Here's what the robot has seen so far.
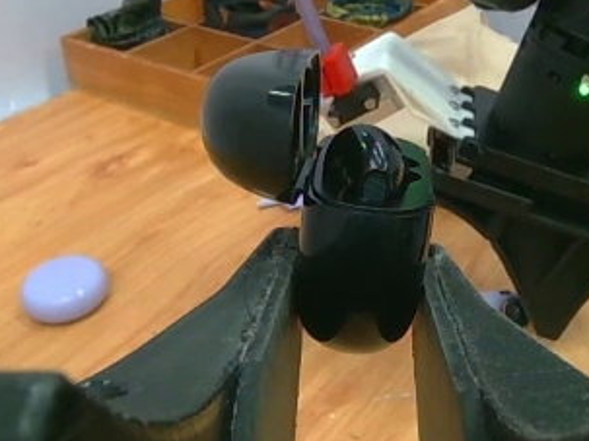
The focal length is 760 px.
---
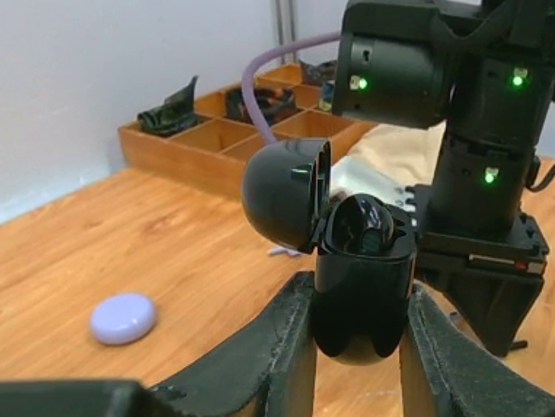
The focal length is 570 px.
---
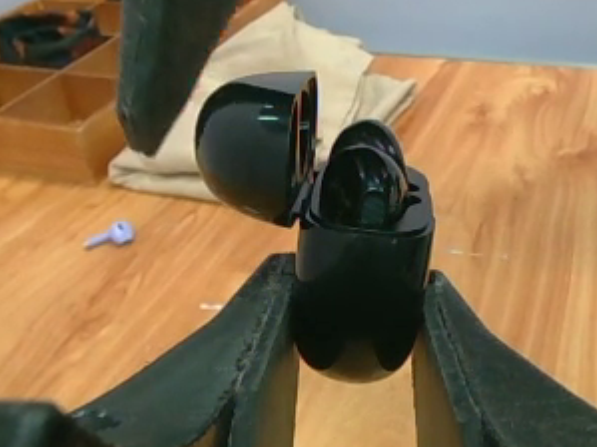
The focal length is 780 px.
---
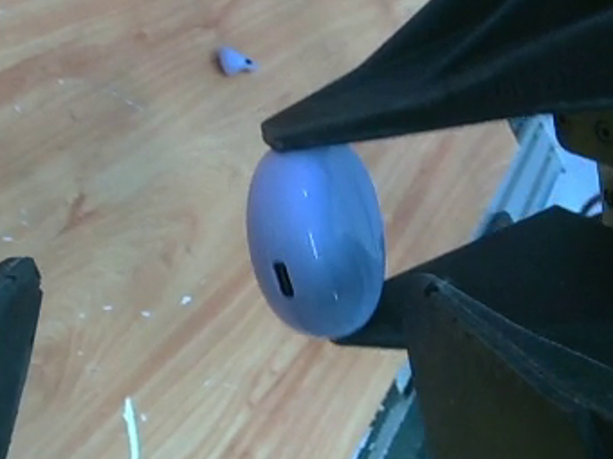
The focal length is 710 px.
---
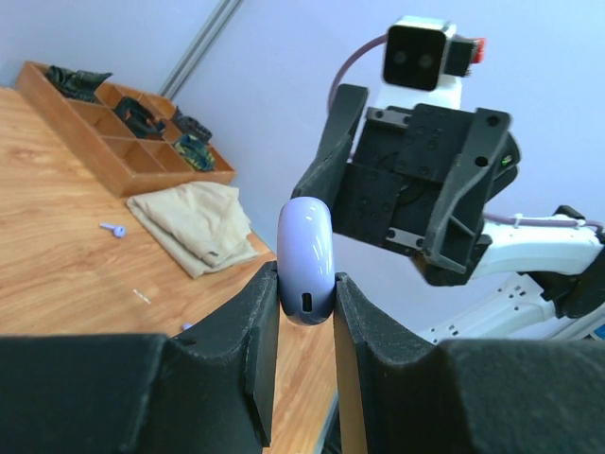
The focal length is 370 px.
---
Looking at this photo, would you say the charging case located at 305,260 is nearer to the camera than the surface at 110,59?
Yes
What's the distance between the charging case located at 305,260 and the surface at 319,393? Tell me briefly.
About 51 cm apart.
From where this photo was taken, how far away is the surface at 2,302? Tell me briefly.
About 34 cm.
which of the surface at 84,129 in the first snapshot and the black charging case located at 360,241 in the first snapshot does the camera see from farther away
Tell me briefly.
That's the surface at 84,129 in the first snapshot.
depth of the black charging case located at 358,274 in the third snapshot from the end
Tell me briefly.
Estimated at 11 cm.
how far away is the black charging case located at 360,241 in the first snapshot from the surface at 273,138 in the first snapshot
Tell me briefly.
~2 cm
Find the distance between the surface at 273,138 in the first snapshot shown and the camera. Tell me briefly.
The surface at 273,138 in the first snapshot shown sits about 11 cm away.
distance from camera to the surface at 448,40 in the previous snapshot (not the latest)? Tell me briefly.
Maybe 17 cm.
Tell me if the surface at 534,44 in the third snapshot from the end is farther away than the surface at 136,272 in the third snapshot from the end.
Yes
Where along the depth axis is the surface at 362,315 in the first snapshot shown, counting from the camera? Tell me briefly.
It's about 12 cm away.
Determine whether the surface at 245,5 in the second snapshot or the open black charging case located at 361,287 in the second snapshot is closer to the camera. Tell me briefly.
The open black charging case located at 361,287 in the second snapshot is closer.
